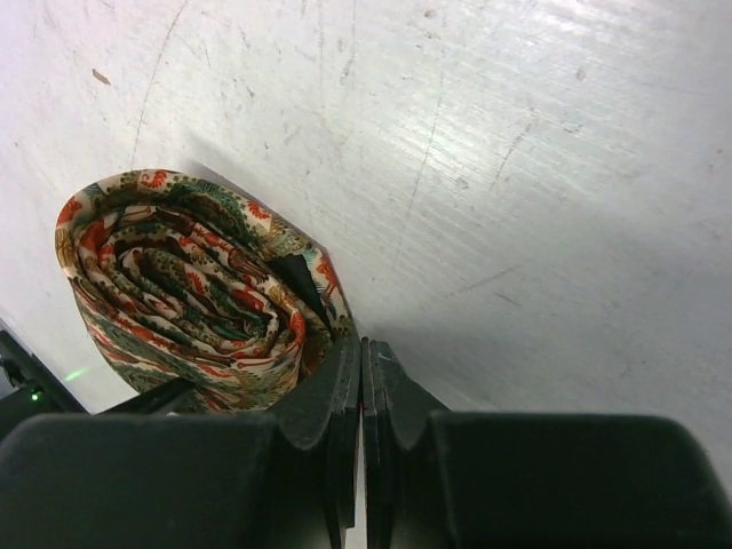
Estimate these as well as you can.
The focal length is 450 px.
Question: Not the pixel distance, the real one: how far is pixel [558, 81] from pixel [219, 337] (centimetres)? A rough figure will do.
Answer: approximately 12 centimetres

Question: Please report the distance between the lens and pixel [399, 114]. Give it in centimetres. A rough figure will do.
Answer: approximately 12 centimetres

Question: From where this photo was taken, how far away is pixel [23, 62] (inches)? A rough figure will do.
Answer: approximately 9 inches

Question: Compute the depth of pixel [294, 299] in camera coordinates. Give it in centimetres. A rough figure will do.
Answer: approximately 15 centimetres

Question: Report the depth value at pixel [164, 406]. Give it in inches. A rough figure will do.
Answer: approximately 6 inches

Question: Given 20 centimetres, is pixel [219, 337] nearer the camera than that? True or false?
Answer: true

